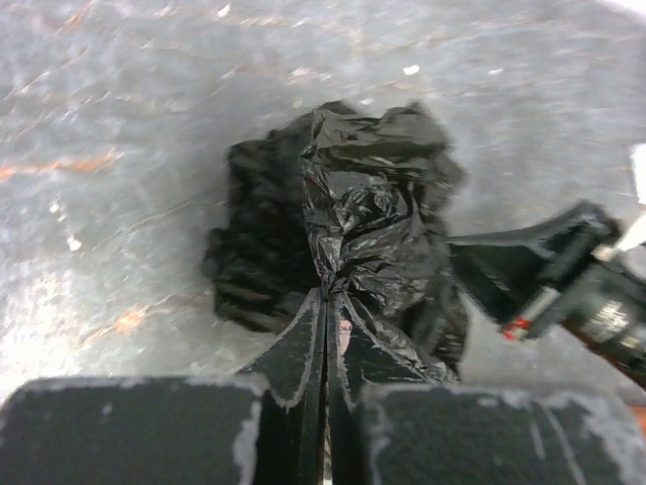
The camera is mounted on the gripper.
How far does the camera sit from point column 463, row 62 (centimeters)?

39.2

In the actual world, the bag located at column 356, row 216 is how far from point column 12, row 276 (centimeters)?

21.5

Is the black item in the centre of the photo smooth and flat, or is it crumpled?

The black item is crumpled.

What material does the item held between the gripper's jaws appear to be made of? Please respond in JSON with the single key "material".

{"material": "thin plastic"}

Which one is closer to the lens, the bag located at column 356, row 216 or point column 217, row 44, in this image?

bag located at column 356, row 216

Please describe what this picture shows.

A gripper with dark jaws is holding a crumpled black plastic bag above a worn grey surface, with another dark mechanical device visible at the right.

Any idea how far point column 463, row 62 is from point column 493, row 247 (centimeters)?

18.5

